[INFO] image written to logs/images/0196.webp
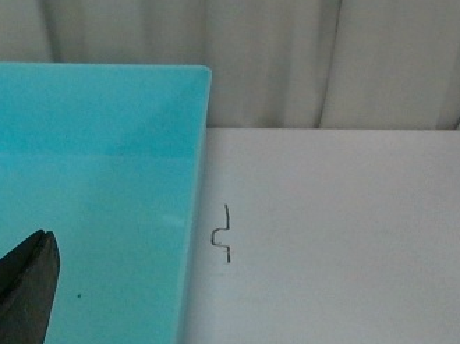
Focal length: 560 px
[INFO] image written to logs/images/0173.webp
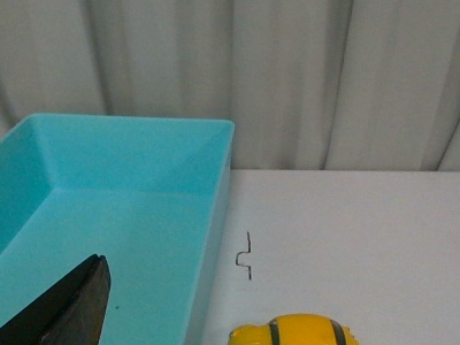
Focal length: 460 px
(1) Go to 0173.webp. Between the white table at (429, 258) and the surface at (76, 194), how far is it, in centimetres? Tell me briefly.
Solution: Close to 41.3 centimetres.
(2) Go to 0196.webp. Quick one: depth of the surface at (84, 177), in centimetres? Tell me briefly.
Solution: 53.4 centimetres.
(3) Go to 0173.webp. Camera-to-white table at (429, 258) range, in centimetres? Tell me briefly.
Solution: Close to 47.4 centimetres.
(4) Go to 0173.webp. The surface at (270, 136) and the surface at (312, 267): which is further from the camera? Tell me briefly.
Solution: I'd go with the surface at (270, 136).
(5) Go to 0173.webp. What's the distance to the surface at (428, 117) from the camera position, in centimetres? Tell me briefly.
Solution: Approximately 55.1 centimetres.
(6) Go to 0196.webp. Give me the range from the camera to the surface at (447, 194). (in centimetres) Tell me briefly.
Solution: It's about 52.8 centimetres away.
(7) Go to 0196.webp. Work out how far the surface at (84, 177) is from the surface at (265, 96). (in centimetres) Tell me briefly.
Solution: Approximately 20.3 centimetres.
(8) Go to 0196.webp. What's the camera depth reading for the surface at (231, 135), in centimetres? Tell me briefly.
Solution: 60.1 centimetres.
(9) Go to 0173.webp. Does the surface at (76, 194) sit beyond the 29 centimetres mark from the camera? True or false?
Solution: true
